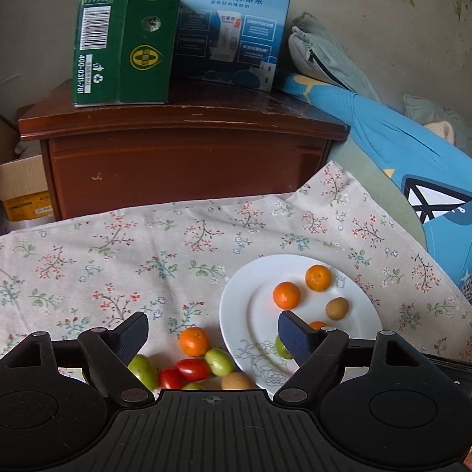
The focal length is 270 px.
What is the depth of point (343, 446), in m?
0.041
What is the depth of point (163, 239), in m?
0.362
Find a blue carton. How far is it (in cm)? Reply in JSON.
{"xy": [228, 36], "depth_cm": 42.8}
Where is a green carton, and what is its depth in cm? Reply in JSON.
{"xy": [121, 51], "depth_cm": 22.4}
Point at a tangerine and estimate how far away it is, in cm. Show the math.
Location: (193, 340)
Edges: (179, 346), (210, 338)
Apparent size = √((210 − 179)² + (346 − 338)²) = 32 px
Physical size ≈ 3.0 cm
Distance from the camera = focal length × physical size / apparent size = 270 × 3.0 / 32 = 25.3 cm
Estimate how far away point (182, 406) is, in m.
0.057
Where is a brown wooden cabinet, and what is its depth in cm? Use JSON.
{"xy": [184, 160], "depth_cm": 36.4}
